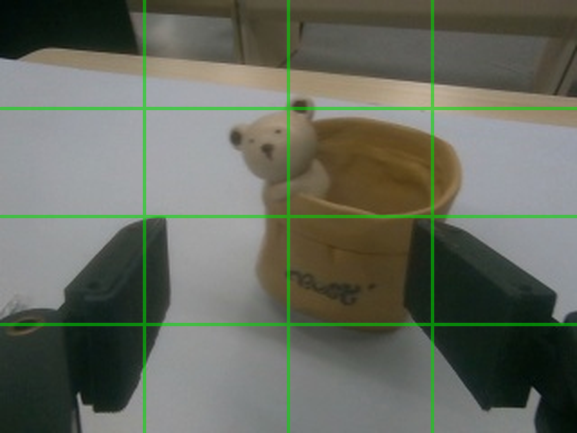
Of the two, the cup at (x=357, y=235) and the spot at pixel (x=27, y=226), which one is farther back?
spot at pixel (x=27, y=226)
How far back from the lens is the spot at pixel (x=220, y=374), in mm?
177
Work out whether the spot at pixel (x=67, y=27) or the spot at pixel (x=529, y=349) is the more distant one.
spot at pixel (x=67, y=27)
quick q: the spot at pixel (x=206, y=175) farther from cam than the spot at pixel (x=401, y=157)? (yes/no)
yes
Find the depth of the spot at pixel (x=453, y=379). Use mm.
174
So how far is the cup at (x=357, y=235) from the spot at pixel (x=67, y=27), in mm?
1184
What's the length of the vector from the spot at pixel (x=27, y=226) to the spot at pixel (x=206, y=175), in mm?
129
